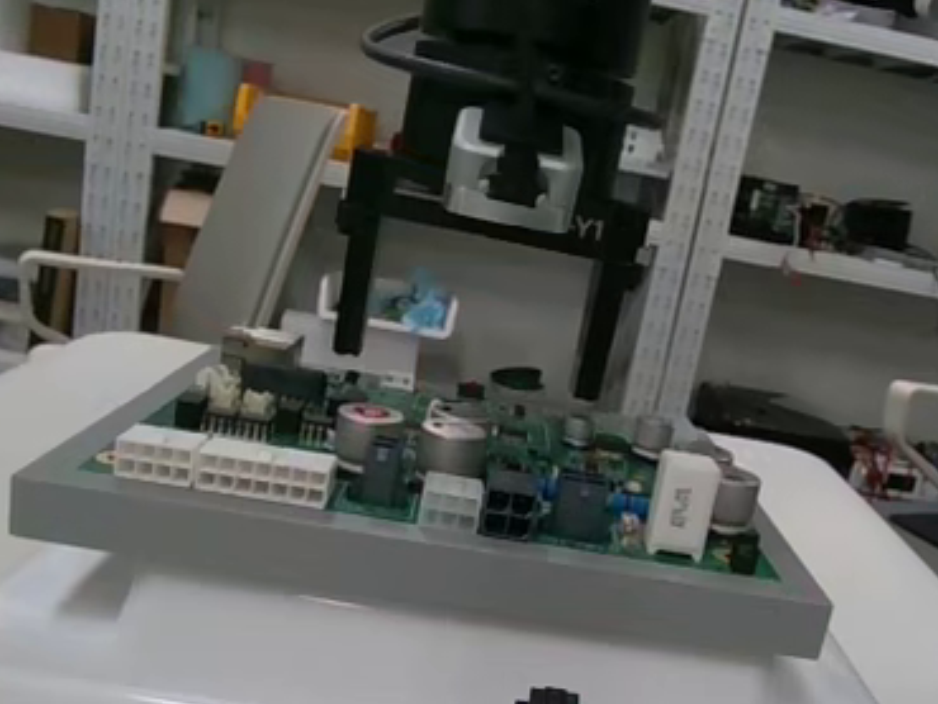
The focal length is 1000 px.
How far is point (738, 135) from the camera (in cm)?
263.5
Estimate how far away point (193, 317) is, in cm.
131.7
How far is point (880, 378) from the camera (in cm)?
319.3
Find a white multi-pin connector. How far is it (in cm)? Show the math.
Position in the image: (148, 454)
Edges: (115, 447), (192, 460)
Size in pixels = √((192 − 115)² + (460 − 447)²) = 78 px
Real size ≈ 1.9 cm
Distance from the camera = focal length × real size / size in pixels = 1000 × 1.9 / 78 = 24.4 cm
